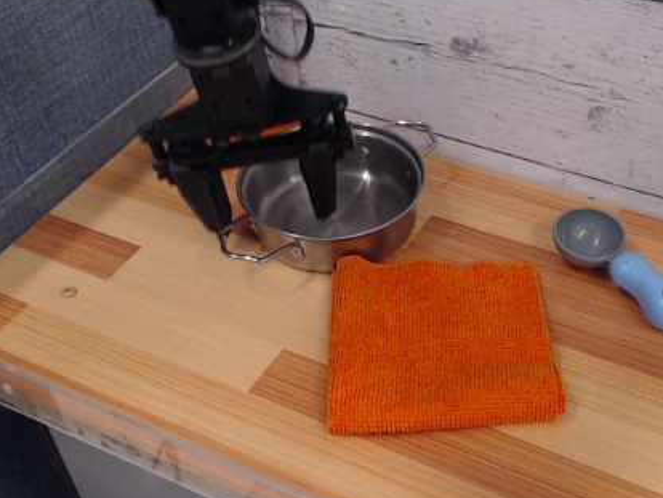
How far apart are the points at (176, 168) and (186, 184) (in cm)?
1.0
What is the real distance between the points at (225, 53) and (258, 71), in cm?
2.6
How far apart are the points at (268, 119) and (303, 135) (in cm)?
2.7
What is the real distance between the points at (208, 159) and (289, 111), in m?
0.049
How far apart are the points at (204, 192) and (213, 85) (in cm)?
6.4
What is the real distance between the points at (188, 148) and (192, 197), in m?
0.026
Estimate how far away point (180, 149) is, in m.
0.479
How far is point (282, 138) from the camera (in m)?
0.486
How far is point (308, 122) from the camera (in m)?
0.480
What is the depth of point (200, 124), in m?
0.472
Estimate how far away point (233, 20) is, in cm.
41.8
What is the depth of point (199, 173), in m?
0.479
